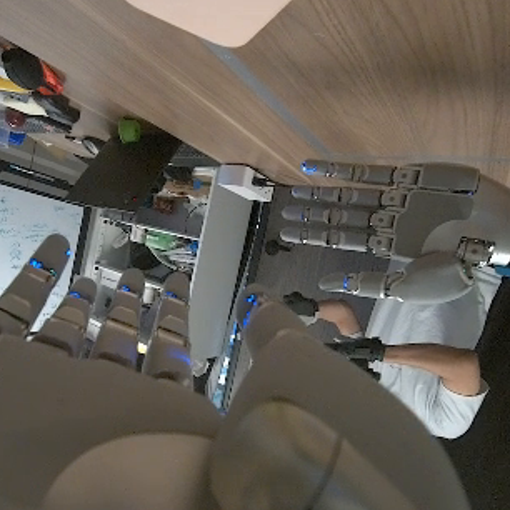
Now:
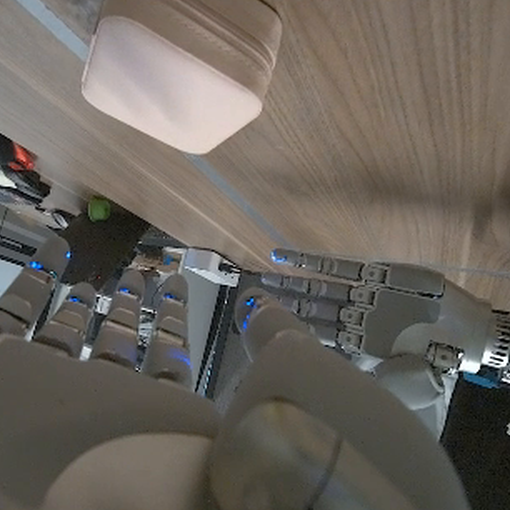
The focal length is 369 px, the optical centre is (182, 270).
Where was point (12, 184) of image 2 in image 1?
[42, 111]
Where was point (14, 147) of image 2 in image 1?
[43, 69]
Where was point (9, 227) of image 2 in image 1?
[40, 162]
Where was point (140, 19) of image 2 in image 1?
out of view
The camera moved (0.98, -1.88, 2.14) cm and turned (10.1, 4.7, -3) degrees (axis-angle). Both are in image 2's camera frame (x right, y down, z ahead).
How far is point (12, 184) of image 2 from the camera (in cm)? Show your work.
Match in image 1: (42, 111)
Lens distortion: small, but non-square pixels can throw off triangulation
Depth ~ 72.8 cm
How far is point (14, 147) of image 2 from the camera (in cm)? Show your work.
Match in image 1: (43, 69)
Lens distortion: small, but non-square pixels can throw off triangulation
Depth ~ 54.4 cm
